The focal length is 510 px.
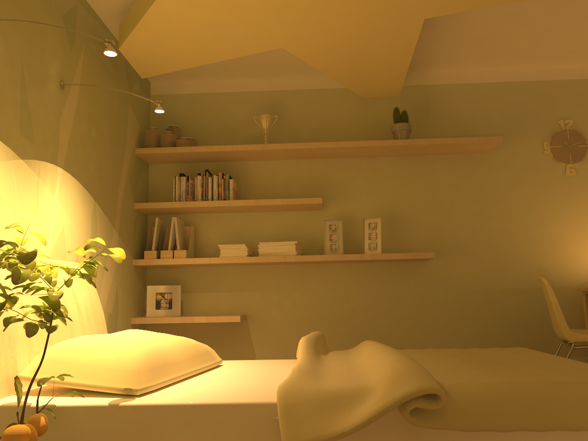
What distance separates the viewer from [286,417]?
4.87 feet

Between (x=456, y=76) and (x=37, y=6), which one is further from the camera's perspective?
(x=456, y=76)

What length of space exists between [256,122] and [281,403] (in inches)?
110

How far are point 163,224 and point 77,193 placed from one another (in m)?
1.16

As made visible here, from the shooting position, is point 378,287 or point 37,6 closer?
point 37,6

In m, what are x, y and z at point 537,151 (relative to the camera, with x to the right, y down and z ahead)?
(1.83, -0.52, 3.83)

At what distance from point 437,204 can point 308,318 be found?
1288 millimetres

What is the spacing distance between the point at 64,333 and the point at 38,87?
1.14m

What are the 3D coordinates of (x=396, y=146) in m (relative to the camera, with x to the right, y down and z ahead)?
(0.73, -0.52, 3.62)

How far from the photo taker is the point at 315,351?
86.6 inches

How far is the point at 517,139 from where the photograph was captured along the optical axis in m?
3.86

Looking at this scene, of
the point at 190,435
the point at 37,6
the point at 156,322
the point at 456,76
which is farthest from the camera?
the point at 456,76

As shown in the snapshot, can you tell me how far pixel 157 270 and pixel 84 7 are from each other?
1.84 m

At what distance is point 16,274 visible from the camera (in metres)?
1.42

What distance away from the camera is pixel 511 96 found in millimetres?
3907

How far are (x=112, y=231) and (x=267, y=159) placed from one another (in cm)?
128

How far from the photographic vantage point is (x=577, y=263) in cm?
370

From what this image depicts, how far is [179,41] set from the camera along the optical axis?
2911mm

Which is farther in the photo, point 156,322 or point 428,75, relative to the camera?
point 428,75

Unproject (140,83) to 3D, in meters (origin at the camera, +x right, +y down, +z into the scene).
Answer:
(-1.15, -1.03, 3.82)

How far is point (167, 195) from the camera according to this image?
3.91m

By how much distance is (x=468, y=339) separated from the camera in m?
3.66

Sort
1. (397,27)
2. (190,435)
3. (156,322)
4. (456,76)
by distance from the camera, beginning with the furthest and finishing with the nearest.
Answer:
(456,76)
(156,322)
(397,27)
(190,435)
